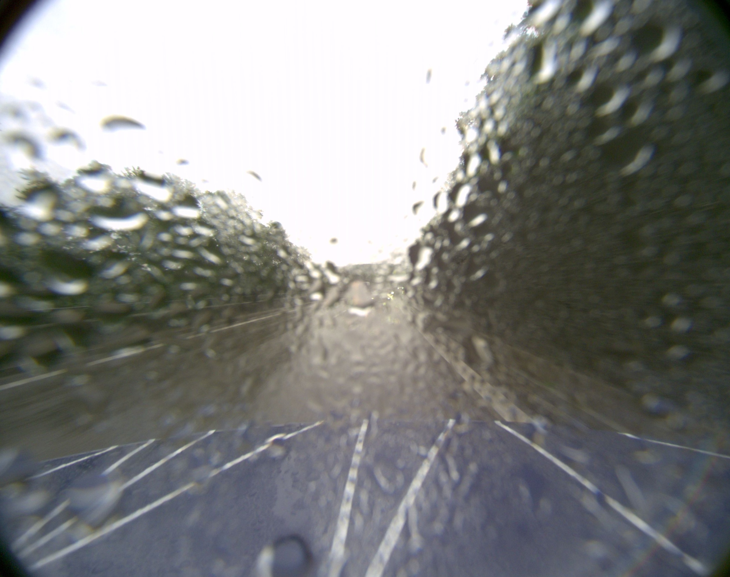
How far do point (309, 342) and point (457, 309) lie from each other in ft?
18.4

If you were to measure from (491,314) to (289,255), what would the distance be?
3152 cm

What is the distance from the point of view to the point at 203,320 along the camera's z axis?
11931 millimetres

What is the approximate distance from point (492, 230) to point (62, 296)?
1828 cm

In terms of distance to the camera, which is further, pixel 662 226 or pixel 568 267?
pixel 568 267

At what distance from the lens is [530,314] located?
530cm

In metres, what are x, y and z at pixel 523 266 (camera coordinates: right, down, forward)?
(3.69, -0.59, 6.04)

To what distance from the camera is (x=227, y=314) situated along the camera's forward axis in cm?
1373

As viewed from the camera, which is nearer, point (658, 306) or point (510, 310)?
point (658, 306)

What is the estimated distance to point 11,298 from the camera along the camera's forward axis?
9.99 metres

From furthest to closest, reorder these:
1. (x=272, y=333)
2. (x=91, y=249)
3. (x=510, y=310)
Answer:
(x=91, y=249) → (x=272, y=333) → (x=510, y=310)

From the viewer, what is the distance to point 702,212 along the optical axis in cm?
279

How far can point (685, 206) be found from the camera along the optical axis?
2974mm

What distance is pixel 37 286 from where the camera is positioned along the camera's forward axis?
10.6 m

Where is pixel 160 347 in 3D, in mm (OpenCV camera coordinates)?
(-6383, 1741, 7933)

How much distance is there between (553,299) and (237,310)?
48.4ft

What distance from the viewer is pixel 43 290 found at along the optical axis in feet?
37.5

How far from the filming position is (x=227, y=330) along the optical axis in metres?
11.1

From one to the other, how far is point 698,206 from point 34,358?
12.1 meters

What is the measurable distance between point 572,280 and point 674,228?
1.48 metres

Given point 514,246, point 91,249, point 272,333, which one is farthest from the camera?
point 91,249

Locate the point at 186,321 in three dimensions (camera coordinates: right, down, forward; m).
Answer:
(-7.63, 1.28, 10.87)

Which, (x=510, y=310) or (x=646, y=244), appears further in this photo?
(x=510, y=310)
